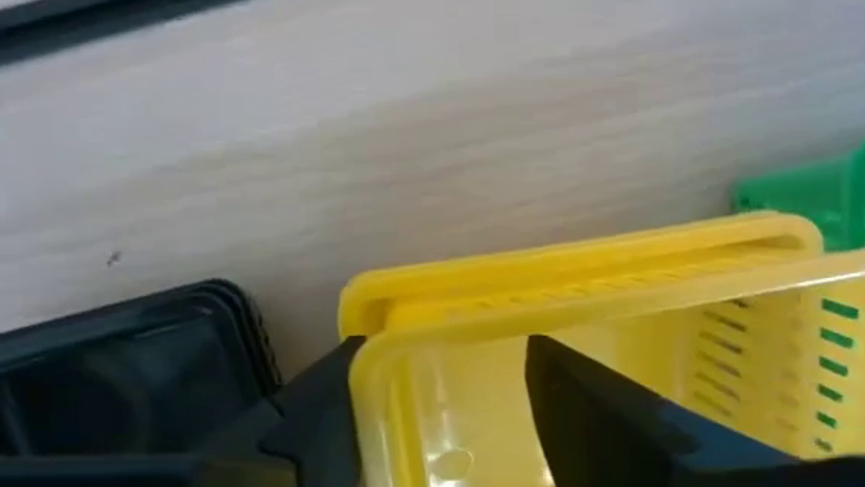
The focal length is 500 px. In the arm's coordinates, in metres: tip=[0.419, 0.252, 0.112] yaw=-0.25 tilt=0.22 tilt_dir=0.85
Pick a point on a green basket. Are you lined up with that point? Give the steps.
Green basket: pixel (815, 197)
Going straight down, the gripper lands at: (407, 290)
Offset right in the image: about 0.140 m
Offset up in the image: about 0.035 m
Image right, in the arm's axes = (cos(yaw), sin(yaw)) = (cos(-0.25), sin(-0.25)) = (0.969, -0.247)
Image up, in the arm's axes = (-sin(yaw), cos(yaw)) = (0.247, 0.969)
Move = offset right * image right + offset up * image up = 0.140 * (0.969, -0.247) + 0.035 * (0.247, 0.969) = (0.144, -0.001) m
Target = tip + move = (0.419, 0.252) + (0.144, -0.001) = (0.563, 0.251) m
Distance to move = sqrt(0.144^2 + (-0.001)^2) = 0.144 m
Lined up (within 0.02 m)? 0.144 >= 0.02, so no
